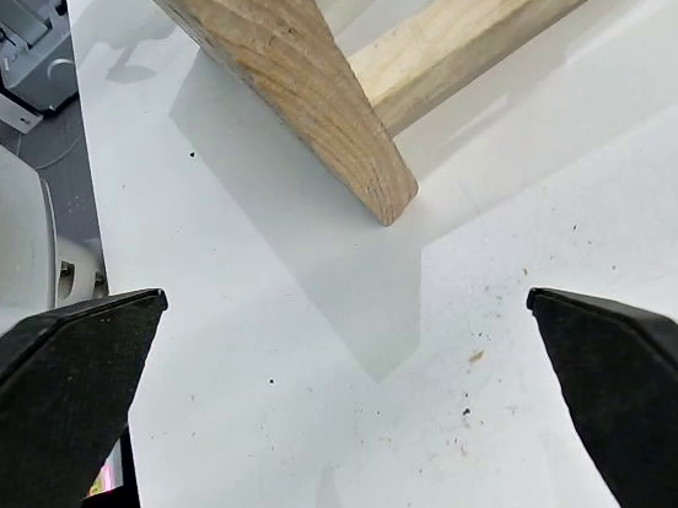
How distant is the spot at x=416, y=412 from the spot at x=331, y=412 in centimetres?
Answer:
4.1 centimeters
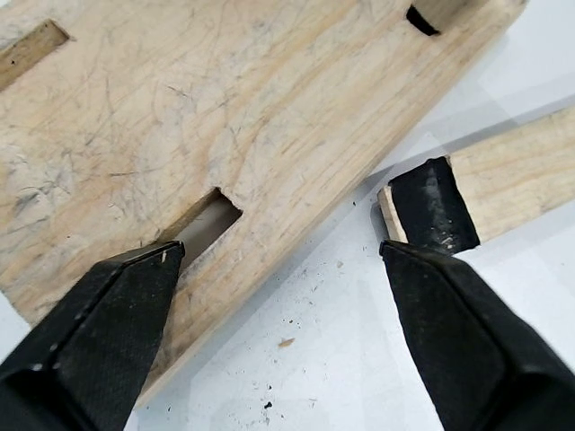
How distant is the spot at x=303, y=136 from the spot at x=474, y=173 in centimetres?
Answer:
6.7 centimeters
